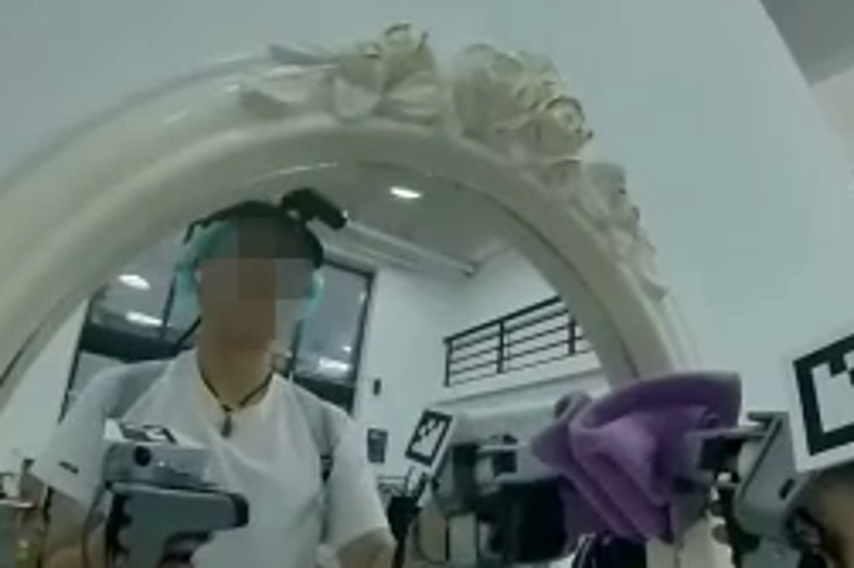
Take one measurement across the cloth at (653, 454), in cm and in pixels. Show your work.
Actual size ≈ 13.3 cm
Edge pixels: (576, 504), (739, 399)
Size in pixels = √((739 − 576)² + (504 − 399)²) = 194 px
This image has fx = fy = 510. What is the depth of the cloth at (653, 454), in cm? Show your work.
Distance = focal length × actual size / size in pixels = 510 × 13.3 / 194 = 35.0 cm
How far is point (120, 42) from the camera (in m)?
0.179
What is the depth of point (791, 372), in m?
0.227
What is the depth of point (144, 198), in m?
0.180
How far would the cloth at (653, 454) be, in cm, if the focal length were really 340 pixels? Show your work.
Distance = focal length × actual size / size in pixels = 340 × 13.3 / 194 = 23.3 cm
